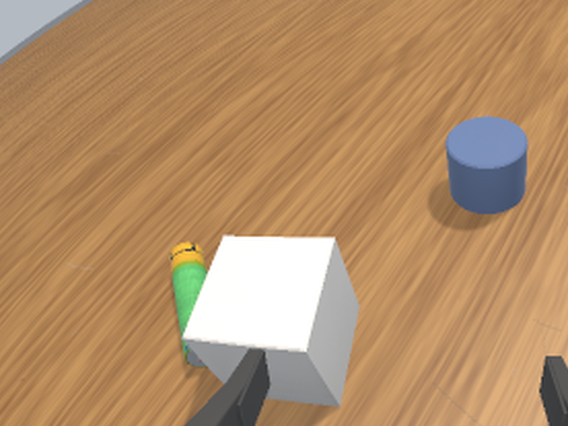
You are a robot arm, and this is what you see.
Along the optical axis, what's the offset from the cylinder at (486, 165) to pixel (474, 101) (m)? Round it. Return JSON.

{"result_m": 0.09}

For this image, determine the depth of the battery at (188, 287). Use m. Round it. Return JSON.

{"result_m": 0.24}

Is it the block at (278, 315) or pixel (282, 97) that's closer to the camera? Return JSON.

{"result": "block at (278, 315)"}

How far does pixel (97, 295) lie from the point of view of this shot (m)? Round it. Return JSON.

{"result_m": 0.29}

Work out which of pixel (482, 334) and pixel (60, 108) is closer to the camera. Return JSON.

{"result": "pixel (482, 334)"}

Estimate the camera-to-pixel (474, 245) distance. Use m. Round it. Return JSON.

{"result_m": 0.23}

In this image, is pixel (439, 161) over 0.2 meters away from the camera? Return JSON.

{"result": true}

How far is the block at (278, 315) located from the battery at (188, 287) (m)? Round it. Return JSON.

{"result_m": 0.08}

